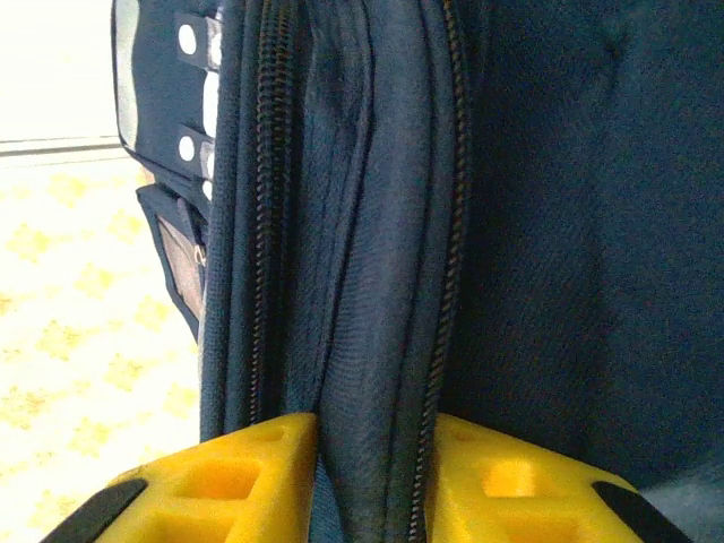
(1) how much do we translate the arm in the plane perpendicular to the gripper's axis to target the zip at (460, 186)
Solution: 1.4 cm right, 5.4 cm up
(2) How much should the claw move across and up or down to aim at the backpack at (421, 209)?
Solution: 0.8 cm right, 5.1 cm up
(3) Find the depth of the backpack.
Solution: 6.7 cm
